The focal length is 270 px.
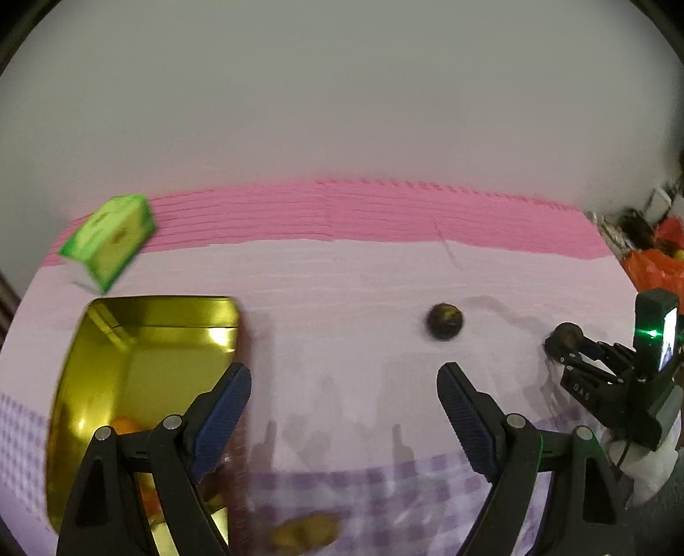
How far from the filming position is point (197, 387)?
18.8cm

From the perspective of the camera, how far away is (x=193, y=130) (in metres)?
0.326

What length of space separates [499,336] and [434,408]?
0.108 m

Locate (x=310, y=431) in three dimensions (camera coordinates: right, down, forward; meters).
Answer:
(-0.023, 0.112, 0.176)

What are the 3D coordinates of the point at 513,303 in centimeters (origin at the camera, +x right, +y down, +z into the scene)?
(19.9, 2.7, 27.0)

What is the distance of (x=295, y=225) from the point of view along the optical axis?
34.0 cm

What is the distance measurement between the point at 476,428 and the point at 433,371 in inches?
6.11

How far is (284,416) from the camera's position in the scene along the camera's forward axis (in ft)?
0.598

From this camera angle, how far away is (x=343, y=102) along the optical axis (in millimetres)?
333

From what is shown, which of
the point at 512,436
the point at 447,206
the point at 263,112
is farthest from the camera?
the point at 447,206

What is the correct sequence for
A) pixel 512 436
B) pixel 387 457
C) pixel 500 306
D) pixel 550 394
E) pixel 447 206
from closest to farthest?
pixel 512 436 → pixel 387 457 → pixel 550 394 → pixel 500 306 → pixel 447 206

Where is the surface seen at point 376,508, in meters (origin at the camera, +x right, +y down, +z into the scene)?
(0.023, 0.157, 0.136)

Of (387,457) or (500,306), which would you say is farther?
(500,306)

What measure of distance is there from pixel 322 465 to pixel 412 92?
452 millimetres

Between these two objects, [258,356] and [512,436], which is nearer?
[512,436]

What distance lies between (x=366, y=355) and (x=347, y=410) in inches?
2.02

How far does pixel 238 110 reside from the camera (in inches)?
12.60

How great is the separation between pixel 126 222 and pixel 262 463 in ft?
1.058

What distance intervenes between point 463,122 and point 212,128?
38.8cm

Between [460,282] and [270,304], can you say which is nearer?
[270,304]

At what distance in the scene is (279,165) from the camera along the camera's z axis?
0.395 m

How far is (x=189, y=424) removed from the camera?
0.213ft

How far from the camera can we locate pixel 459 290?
27.9 cm
